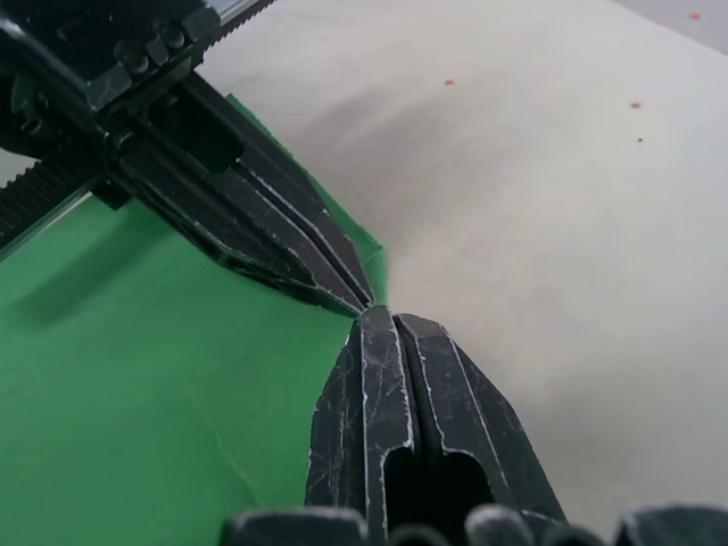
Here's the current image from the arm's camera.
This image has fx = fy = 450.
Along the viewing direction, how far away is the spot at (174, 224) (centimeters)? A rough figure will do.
11 centimeters

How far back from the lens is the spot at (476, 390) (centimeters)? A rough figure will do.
7 centimeters

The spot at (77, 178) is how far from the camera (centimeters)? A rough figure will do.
11 centimeters

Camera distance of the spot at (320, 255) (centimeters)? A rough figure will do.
11 centimeters

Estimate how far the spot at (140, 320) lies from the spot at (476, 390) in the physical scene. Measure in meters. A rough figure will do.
0.09 meters

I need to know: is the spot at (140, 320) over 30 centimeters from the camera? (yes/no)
no

